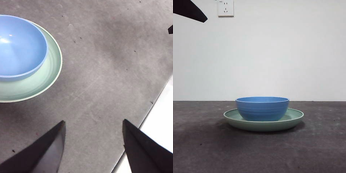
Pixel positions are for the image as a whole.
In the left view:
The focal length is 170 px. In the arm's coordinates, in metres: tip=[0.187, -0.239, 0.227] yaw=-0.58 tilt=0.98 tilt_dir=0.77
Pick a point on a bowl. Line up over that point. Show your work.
Bowl: at (7, 45)
Spot straight below the gripper: (59, 166)
Offset right in the picture ≈ -0.126 m
Offset up in the picture ≈ 0.194 m
Picture right, in the arm's axes = (cos(yaw), sin(yaw)) = (cos(-0.58), sin(-0.58)) = (0.836, -0.548)
Picture up, in the arm's axes = (-sin(yaw), cos(yaw)) = (0.548, 0.836)
Move = offset right * picture right + offset up * picture up = -0.126 * (0.836, -0.548) + 0.194 * (0.548, 0.836) = (0.001, 0.231) m
New position = tip + move = (0.187, -0.239) + (0.001, 0.231) = (0.188, -0.008) m
Distance to move = sqrt(0.001^2 + 0.231^2) = 0.231 m
Lined up before moving (within 0.02 m)? 0.231 >= 0.02, so no
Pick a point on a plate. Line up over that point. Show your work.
Plate: at (44, 79)
Spot straight below the gripper: (59, 166)
Offset right in the picture ≈ -0.050 m
Offset up in the picture ≈ 0.135 m
Picture right, in the arm's axes = (cos(yaw), sin(yaw)) = (cos(-0.58), sin(-0.58)) = (0.836, -0.548)
Picture up, in the arm's axes = (-sin(yaw), cos(yaw)) = (0.548, 0.836)
Move = offset right * picture right + offset up * picture up = -0.050 * (0.836, -0.548) + 0.135 * (0.548, 0.836) = (0.032, 0.140) m
New position = tip + move = (0.187, -0.239) + (0.032, 0.140) = (0.219, -0.099) m
Distance to move = sqrt(0.032^2 + 0.140^2) = 0.144 m
Lined up before moving (within 0.02 m)? 0.144 >= 0.02, so no
